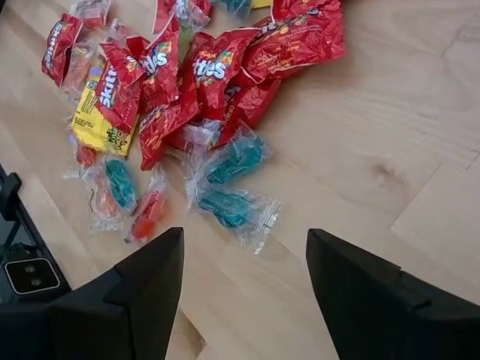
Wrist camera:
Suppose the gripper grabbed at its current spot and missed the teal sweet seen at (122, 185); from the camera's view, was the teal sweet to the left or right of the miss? left
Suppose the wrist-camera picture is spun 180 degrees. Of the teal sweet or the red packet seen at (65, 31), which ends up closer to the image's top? the teal sweet
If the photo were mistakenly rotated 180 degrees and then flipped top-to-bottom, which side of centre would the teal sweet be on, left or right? right
